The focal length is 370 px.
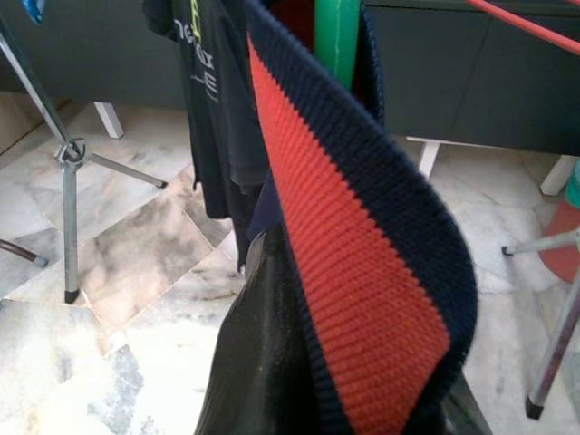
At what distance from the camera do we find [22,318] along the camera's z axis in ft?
2.815

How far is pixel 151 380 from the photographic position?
76.2 centimetres

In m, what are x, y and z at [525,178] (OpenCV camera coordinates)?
(0.719, -0.123, 1.128)

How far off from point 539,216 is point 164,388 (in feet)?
3.483

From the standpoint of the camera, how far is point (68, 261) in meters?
0.853

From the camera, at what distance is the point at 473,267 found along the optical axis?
2.22 inches

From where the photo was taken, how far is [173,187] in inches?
45.13

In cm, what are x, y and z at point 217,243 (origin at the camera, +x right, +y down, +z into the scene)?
(-20.5, 6.8, 99.1)

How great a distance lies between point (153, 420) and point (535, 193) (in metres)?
1.164

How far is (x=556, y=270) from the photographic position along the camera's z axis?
896 mm

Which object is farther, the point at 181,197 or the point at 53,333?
the point at 181,197

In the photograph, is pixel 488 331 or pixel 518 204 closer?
pixel 488 331

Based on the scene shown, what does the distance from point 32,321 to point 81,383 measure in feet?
0.723

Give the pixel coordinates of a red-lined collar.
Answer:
(352, 272)

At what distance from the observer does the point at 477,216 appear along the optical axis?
3.382 ft

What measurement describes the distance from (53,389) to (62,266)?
31.9 centimetres

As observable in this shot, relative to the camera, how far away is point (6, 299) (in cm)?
89.3

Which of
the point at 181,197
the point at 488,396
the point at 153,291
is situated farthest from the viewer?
the point at 181,197
